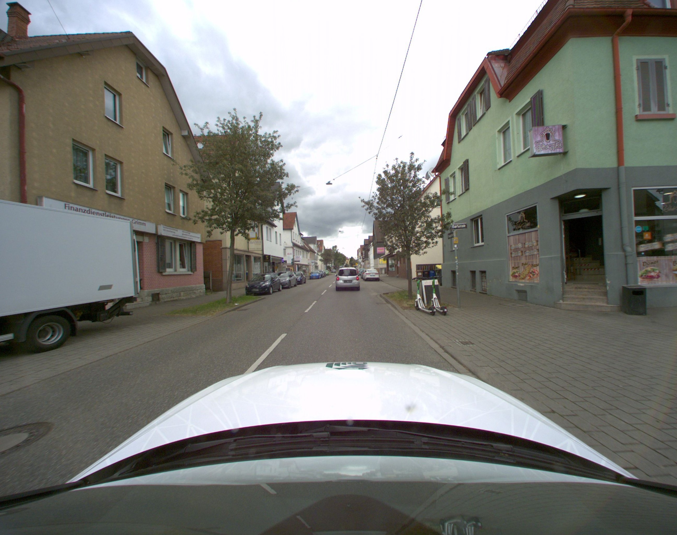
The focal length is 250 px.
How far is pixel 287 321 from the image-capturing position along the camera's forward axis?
7553 mm

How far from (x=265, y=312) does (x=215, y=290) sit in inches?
484

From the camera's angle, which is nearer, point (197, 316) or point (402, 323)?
point (402, 323)

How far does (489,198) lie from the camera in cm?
1140

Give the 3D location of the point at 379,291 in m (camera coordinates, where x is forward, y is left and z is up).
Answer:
(16.31, -2.34, -1.65)

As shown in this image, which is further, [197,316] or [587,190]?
[197,316]

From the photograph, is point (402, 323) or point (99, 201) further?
point (99, 201)

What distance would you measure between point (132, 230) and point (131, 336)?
3.02 metres

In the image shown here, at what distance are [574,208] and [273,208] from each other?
1321 cm

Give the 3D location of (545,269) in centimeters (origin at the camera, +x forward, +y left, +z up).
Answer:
(822, -657, -13)

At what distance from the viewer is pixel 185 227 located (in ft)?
48.1

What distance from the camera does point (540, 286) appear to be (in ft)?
27.8

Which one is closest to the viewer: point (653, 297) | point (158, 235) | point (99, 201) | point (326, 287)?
point (653, 297)

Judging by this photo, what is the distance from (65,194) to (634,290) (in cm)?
1738

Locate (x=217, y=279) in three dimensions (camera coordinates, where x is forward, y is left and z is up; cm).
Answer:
(1919, 956, -100)

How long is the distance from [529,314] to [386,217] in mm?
6361

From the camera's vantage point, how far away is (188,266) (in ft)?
49.4

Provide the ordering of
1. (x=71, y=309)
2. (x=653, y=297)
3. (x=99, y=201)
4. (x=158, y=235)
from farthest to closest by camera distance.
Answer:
(x=158, y=235) → (x=99, y=201) → (x=653, y=297) → (x=71, y=309)

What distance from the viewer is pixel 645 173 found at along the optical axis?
7.11 metres

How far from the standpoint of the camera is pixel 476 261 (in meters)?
12.6

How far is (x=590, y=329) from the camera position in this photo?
5542 mm

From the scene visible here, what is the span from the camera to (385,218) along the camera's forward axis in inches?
449

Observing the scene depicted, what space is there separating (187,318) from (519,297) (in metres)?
12.2
